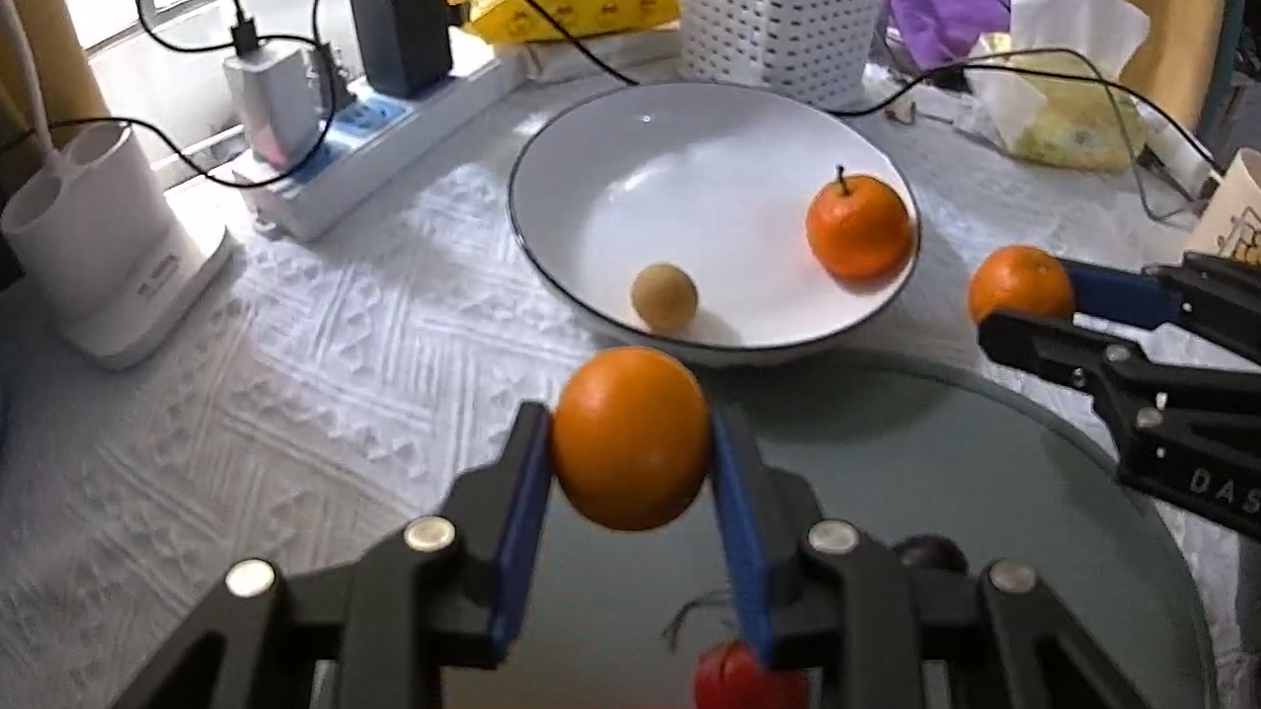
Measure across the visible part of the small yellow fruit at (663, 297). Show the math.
Real size ~ 2.7 cm
Opposite edges: (638, 272), (690, 324)
Apparent size = sqrt((690 - 638)**2 + (324 - 272)**2) = 74 px
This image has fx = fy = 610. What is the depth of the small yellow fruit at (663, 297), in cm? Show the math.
Distance = focal length * real size / apparent size = 610 * 2.7 / 74 = 22.3 cm
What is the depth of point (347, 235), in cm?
27.0
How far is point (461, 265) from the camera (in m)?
0.259
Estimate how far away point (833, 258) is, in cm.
23.5
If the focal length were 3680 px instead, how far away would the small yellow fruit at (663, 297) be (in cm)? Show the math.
Distance = focal length * real size / apparent size = 3680 * 2.7 / 74 = 134.3 cm
